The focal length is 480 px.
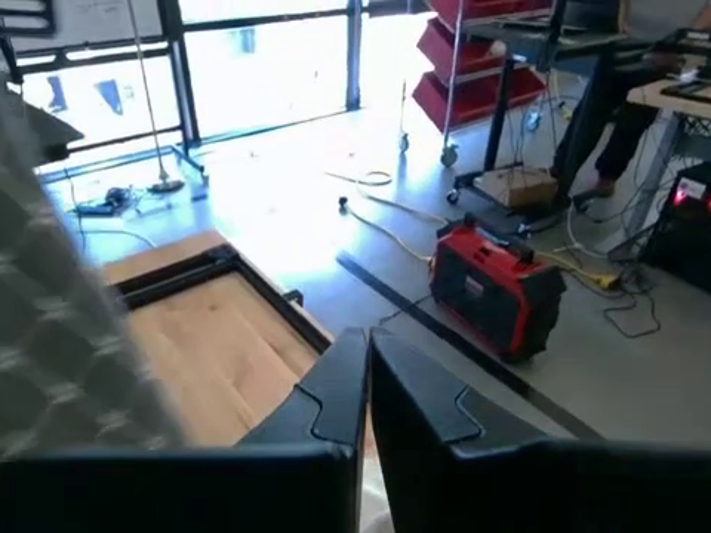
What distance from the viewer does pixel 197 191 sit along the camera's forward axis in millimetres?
3090

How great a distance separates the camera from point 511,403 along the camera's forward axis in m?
1.750

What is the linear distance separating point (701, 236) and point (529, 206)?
30.21 inches

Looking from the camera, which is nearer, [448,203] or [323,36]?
[448,203]

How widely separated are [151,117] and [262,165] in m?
0.817

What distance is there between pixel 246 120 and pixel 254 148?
0.240m

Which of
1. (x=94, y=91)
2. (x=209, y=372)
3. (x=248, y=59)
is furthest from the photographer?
(x=248, y=59)

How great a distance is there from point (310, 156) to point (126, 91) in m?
1.332

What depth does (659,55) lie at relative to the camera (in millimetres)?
2326

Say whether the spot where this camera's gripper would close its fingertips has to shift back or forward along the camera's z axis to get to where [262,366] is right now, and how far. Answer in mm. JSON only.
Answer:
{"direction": "forward", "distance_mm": 647}

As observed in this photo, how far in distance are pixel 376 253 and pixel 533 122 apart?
5.714 feet

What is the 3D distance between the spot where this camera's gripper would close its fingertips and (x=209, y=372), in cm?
69.1

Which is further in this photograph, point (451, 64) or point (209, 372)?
point (451, 64)

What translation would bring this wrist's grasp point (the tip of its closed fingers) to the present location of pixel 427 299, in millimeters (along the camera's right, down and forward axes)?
(318, 133, 2095)

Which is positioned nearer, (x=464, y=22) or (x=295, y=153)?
(x=464, y=22)

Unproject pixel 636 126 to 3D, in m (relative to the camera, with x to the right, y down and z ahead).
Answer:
(1.528, -0.765, 2.704)

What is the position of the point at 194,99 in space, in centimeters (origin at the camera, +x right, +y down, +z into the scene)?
(-116.5, -120.4, 338.3)

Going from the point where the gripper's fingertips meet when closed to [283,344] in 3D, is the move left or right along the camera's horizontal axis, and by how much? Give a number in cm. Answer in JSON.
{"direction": "left", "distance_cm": 12.5}

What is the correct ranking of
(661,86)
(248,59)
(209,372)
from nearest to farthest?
(209,372)
(661,86)
(248,59)

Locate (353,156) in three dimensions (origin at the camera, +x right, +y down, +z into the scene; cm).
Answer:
(-2.4, -82.5, 359.2)

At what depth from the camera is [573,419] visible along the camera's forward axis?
171.2 cm

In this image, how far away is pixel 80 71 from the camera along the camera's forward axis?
2.809 metres

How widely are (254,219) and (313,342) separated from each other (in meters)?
2.095

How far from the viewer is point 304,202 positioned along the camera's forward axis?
2.998 m

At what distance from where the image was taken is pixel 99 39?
8.941 ft

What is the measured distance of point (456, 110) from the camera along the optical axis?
3255 mm

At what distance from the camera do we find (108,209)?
284.5 cm
